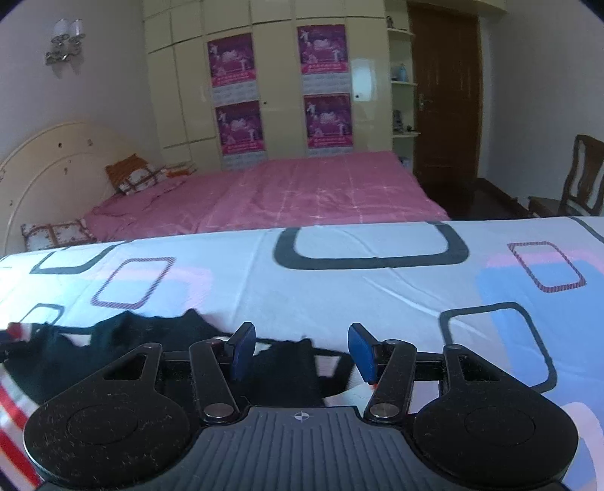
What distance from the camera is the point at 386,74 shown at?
187.0 centimetres

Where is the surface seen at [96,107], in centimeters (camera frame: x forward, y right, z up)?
(131.2, -139.6, 104.9)

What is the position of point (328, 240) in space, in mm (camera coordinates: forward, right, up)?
(368, 36, 28)

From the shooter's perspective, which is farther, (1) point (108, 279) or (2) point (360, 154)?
(2) point (360, 154)

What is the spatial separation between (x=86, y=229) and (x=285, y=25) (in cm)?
205.0

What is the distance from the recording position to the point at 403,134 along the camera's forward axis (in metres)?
2.291

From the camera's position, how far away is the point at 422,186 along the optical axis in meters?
2.577

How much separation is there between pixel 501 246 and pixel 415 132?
2513 mm

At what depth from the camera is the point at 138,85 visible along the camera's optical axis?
172.7 centimetres

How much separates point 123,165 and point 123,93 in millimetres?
637

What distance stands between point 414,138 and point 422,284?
2748 mm

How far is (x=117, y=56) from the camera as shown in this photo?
1.380 m

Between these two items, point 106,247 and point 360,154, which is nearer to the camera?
point 106,247

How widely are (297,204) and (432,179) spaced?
89.68 inches

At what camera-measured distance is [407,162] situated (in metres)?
2.588

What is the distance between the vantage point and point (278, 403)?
0.575 ft

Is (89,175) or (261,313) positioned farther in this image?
(89,175)

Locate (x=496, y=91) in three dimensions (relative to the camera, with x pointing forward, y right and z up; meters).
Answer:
(2.005, 2.071, 1.798)

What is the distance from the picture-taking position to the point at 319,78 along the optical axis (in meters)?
1.921

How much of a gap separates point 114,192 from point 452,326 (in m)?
2.040

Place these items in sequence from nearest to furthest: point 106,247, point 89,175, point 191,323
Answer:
1. point 191,323
2. point 106,247
3. point 89,175

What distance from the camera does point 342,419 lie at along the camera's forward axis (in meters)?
0.055

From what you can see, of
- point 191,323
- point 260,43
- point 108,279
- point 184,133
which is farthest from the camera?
point 184,133
